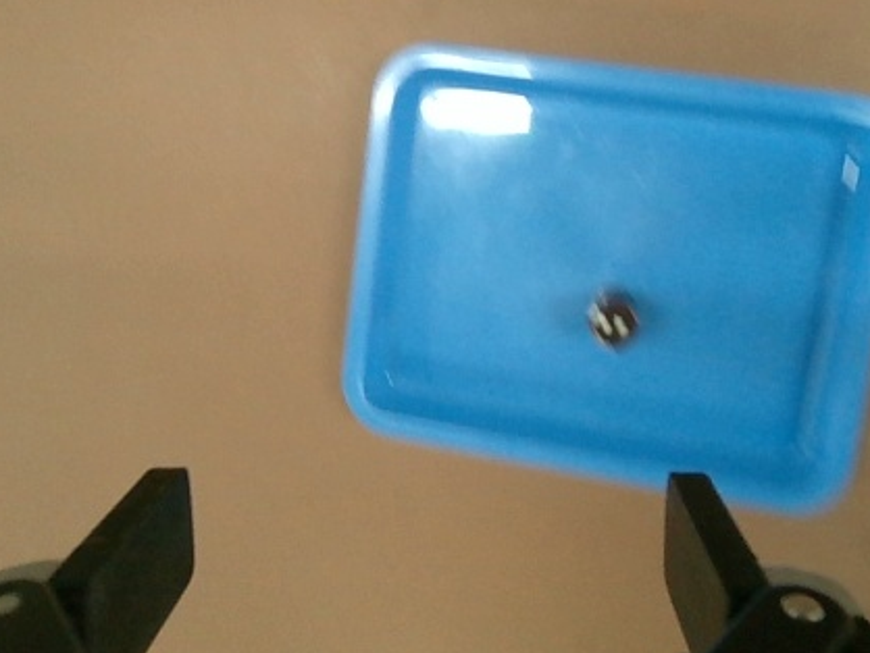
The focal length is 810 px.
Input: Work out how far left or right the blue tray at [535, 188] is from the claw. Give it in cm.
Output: 4.8cm to the right
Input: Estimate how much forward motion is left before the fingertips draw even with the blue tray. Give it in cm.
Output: 38.8cm
